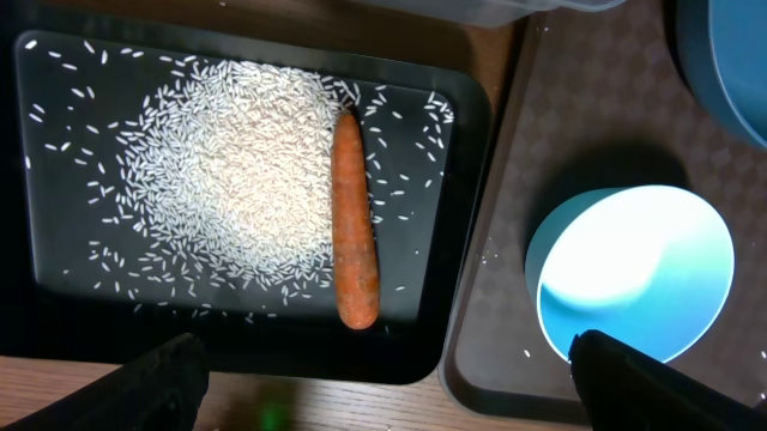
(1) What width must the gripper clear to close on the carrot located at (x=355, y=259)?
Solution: 22 millimetres
